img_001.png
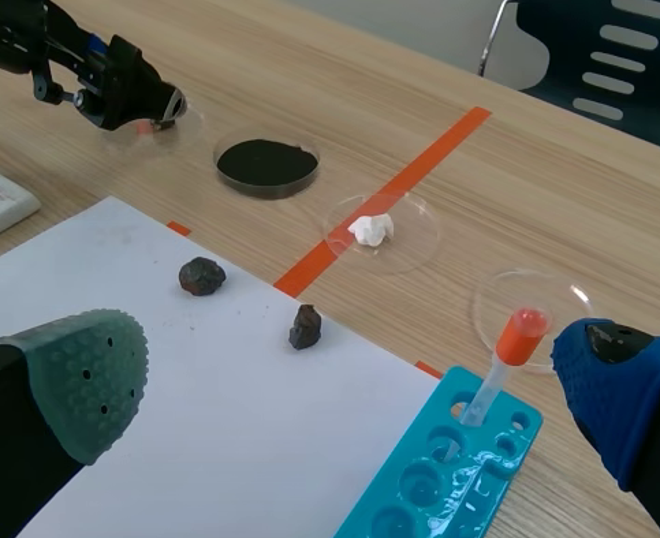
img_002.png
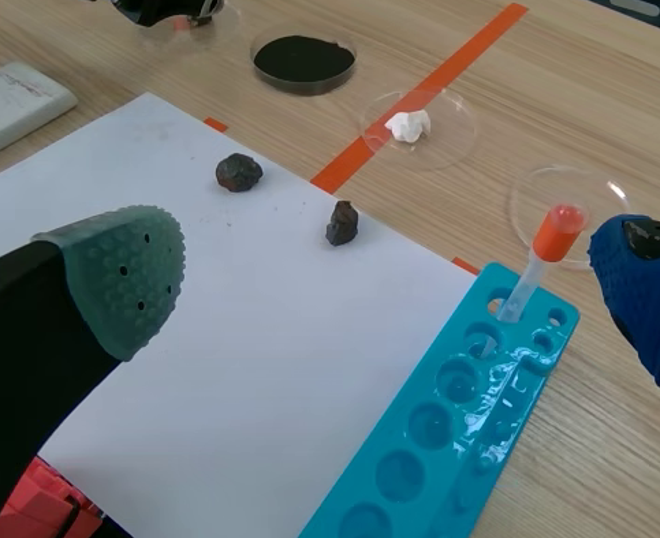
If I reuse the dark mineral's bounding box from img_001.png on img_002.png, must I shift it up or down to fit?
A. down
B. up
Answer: B
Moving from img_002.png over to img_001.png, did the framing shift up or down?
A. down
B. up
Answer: B
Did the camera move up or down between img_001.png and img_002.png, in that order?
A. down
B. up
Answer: A
